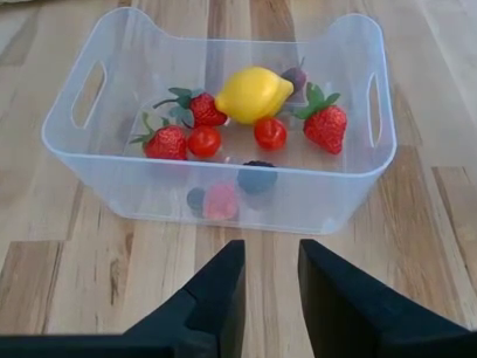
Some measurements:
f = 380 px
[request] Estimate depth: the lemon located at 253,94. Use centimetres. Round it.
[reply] 28 cm
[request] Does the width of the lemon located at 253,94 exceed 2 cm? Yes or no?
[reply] Yes
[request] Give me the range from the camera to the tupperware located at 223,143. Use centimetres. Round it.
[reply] 31 cm
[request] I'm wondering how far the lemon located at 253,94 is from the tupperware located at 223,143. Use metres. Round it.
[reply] 0.05 m
